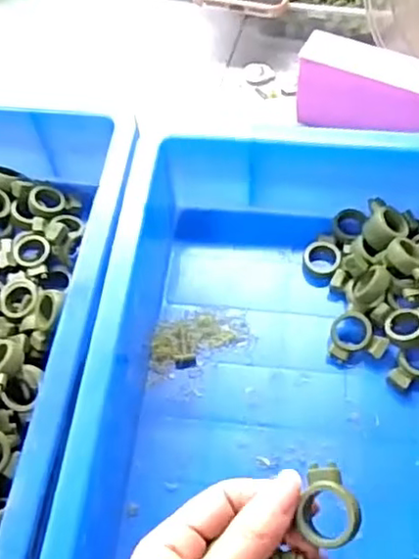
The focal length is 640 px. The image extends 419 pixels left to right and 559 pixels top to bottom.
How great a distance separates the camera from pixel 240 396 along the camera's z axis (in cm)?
42.0

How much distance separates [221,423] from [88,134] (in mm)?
228

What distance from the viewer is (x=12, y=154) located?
0.502 meters

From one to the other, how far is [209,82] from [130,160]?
0.183 m

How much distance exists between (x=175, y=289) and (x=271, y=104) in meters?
0.198

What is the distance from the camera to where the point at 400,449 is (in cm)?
39.0

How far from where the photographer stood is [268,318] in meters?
0.445

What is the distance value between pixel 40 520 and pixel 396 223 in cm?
29.4

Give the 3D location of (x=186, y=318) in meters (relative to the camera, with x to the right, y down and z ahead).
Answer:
(-0.016, 0.028, 0.446)

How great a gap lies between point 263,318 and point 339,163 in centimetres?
11.9

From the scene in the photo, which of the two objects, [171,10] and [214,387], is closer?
[214,387]

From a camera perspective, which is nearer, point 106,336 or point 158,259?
point 106,336

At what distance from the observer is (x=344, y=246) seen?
1.517ft

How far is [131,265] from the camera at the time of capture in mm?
392

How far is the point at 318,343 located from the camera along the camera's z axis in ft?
1.421

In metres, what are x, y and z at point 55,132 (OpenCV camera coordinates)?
(-0.112, -0.106, 0.472)

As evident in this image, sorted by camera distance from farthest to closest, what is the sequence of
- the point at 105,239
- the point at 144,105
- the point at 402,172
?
the point at 144,105
the point at 402,172
the point at 105,239

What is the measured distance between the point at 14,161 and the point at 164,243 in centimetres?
14.5

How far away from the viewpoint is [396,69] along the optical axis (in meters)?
0.473

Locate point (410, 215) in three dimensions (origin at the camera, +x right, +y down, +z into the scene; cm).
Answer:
(14.3, -4.5, 45.8)

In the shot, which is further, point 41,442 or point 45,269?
point 45,269

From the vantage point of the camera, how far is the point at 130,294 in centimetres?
38.6

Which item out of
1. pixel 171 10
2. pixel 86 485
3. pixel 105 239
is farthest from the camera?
pixel 171 10
